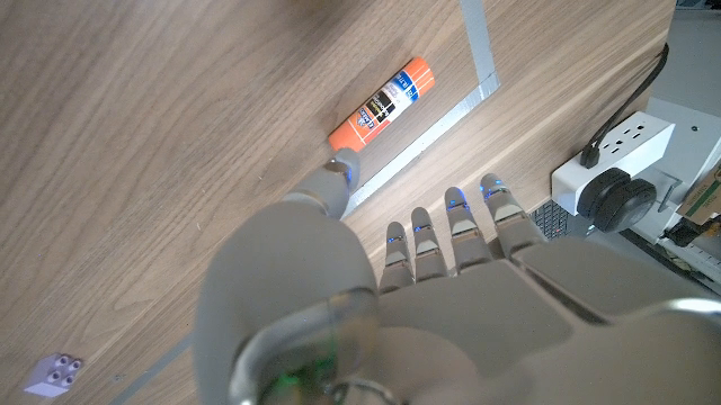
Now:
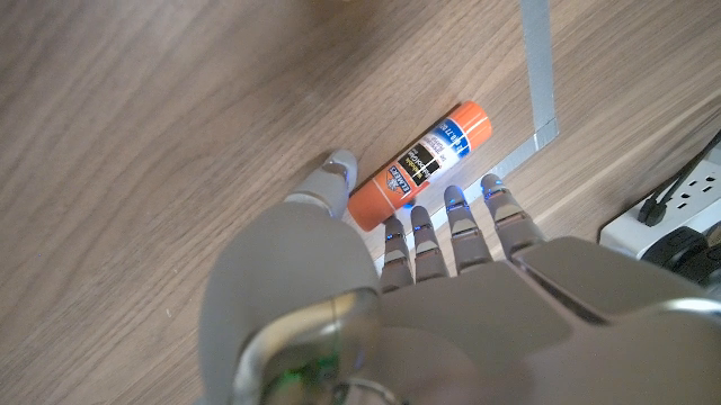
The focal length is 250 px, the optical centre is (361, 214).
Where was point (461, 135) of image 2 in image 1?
[411, 83]
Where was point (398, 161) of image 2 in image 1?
[365, 104]
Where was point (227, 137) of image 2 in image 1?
[238, 85]
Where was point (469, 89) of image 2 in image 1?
[419, 47]
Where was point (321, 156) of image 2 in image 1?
[308, 101]
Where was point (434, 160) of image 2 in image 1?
[392, 103]
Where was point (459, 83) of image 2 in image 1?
[410, 42]
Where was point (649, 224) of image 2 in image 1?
[588, 166]
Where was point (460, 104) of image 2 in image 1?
[412, 59]
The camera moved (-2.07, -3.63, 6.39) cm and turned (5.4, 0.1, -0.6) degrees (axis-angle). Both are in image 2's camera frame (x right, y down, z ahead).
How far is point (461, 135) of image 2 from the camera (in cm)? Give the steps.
Match in image 1: (411, 83)
Lens distortion: small, but non-square pixels can throw off triangulation
Depth ≈ 15.8 cm
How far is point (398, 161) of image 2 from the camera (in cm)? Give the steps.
Match in image 1: (365, 104)
Lens distortion: small, but non-square pixels can throw off triangulation
Depth ≈ 16.8 cm
